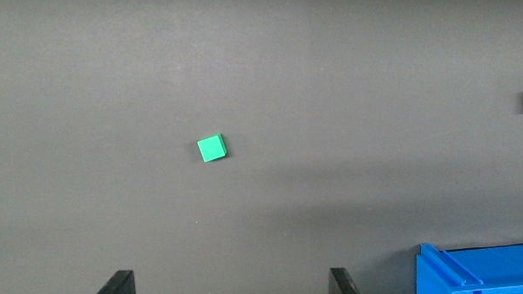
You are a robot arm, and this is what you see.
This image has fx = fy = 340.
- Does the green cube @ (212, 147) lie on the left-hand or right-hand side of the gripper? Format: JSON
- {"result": "left"}
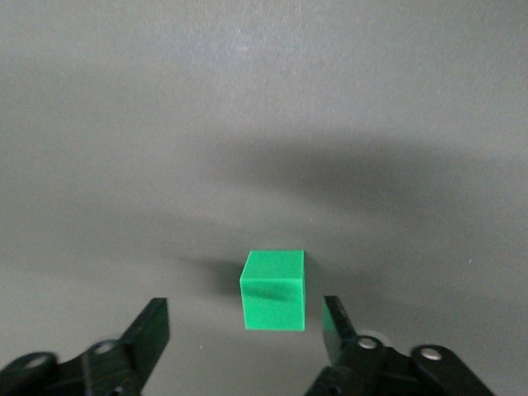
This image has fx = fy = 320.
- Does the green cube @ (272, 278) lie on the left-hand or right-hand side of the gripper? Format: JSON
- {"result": "right"}
